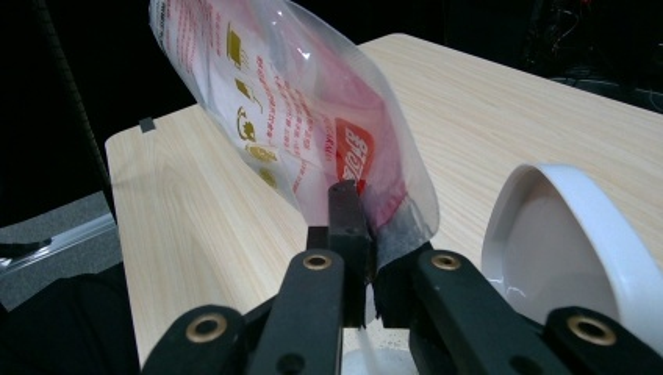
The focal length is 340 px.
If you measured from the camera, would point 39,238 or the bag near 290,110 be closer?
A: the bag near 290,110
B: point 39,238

A

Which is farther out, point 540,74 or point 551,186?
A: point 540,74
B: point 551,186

A

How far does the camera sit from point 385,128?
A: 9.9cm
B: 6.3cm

A

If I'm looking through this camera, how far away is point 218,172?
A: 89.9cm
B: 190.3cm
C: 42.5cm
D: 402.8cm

C

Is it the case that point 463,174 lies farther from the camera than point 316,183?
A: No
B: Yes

B

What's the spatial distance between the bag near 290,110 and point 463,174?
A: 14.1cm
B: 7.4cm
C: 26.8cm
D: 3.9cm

C

